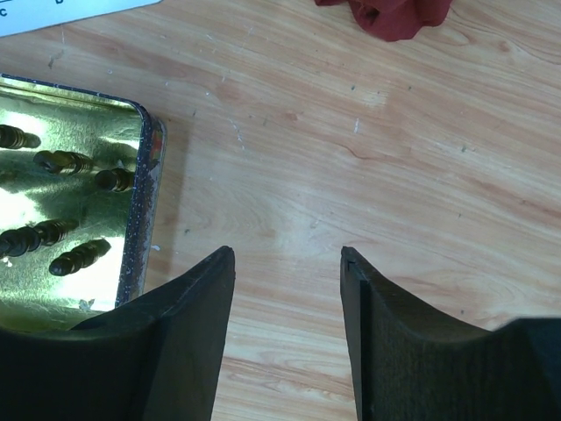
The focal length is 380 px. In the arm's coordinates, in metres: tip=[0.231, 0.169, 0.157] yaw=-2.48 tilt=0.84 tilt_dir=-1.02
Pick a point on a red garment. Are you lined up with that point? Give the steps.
Red garment: at (391, 17)
Spot straight below the gripper: (271, 227)
Error right in the picture ≈ 0.081 m
Error up in the picture ≈ 0.150 m
Picture right, in the arm's axes = (cos(yaw), sin(yaw)) = (cos(-2.48), sin(-2.48)) = (-0.789, -0.614)
Picture up, in the arm's axes = (-sin(yaw), cos(yaw)) = (0.614, -0.789)
Move = error right × picture right + error up × picture up = 0.081 × (-0.789, -0.614) + 0.150 × (0.614, -0.789) = (0.028, -0.168) m
New position = tip + move = (0.231, 0.169) + (0.028, -0.168) = (0.259, 0.001) m
Distance to move = √(0.028² + (-0.168)²) = 0.170 m
Lined up (within 0.02 m)? 0.170 ≥ 0.02, so no
